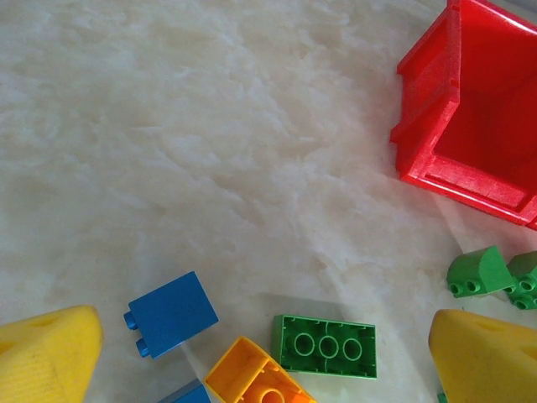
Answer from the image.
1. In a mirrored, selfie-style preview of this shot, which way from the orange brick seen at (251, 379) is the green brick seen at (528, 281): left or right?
left
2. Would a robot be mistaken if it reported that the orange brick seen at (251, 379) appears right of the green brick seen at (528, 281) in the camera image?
yes
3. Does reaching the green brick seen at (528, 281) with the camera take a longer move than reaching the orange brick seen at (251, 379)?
yes
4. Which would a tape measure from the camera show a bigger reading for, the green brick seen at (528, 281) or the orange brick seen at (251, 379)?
the green brick
